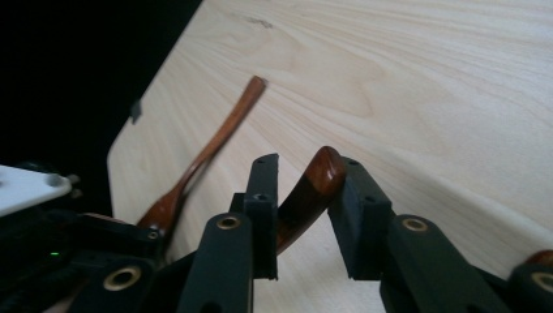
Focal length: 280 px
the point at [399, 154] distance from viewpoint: 13 cm
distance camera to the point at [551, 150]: 9 cm
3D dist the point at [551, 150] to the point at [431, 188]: 4 cm
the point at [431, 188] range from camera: 11 cm
